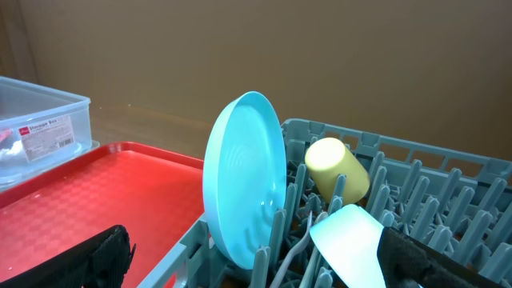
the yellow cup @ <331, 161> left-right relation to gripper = right
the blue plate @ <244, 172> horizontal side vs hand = left
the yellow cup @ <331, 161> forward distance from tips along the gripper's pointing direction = 22 cm
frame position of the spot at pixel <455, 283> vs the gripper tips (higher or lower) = lower
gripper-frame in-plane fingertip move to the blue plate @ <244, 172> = left 1 cm, then down 8 cm
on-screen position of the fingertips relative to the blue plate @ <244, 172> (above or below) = below
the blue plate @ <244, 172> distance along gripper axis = 19 cm
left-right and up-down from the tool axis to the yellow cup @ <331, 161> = right 10 cm, then down 9 cm
